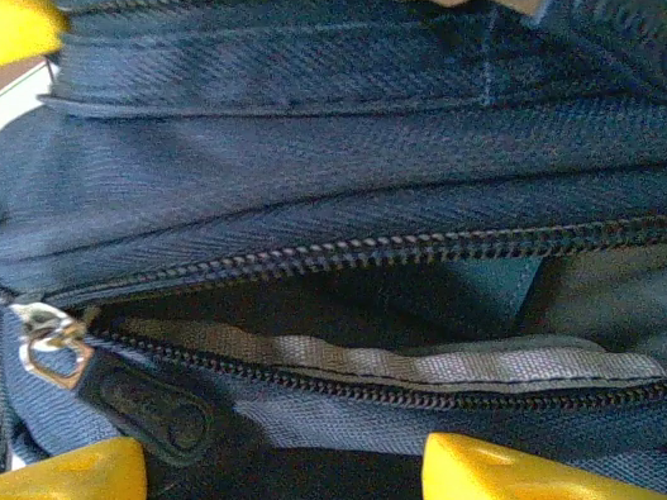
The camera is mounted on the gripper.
If the metal zip slider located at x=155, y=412 were pushed sideways toward the image's nearest edge, would it go left or right? -> Left
Would you be wrong to say the metal zip slider is in neither the centre nor the left of the picture? -> Yes
